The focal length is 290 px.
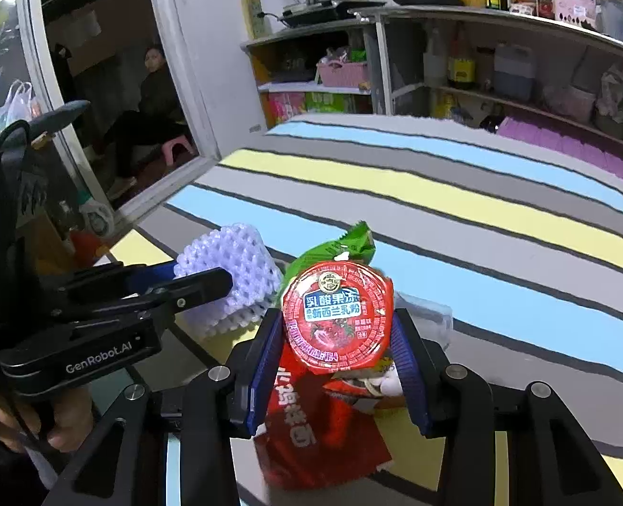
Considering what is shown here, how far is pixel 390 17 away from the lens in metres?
0.731

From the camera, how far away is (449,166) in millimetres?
288

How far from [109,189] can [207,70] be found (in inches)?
45.54

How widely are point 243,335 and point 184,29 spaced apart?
1.365m

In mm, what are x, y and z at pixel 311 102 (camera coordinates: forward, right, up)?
(1188, -8, 670)

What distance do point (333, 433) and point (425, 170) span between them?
269mm

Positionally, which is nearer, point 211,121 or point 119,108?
point 211,121

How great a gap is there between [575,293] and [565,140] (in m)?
0.908

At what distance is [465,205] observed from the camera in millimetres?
240

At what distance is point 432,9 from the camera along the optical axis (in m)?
0.559

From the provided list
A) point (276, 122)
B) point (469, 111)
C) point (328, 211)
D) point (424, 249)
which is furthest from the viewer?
point (276, 122)

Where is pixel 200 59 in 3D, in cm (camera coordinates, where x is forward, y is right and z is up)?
(105.1, -52.5, 86.3)

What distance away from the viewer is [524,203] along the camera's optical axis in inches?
8.83

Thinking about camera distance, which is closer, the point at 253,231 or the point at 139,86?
the point at 253,231

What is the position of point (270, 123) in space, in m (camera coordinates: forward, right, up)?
(1.423, -0.222, 0.675)

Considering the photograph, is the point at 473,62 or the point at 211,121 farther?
the point at 211,121

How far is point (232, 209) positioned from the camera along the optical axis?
31.1 centimetres

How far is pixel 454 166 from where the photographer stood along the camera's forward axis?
28.7 cm

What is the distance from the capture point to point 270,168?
364mm

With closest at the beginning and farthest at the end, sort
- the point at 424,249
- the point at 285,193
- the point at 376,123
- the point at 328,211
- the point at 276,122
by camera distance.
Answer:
the point at 424,249 → the point at 328,211 → the point at 285,193 → the point at 376,123 → the point at 276,122

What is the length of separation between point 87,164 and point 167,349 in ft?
4.287

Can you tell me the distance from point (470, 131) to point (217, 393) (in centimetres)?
41.4

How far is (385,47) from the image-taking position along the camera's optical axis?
2.498 ft
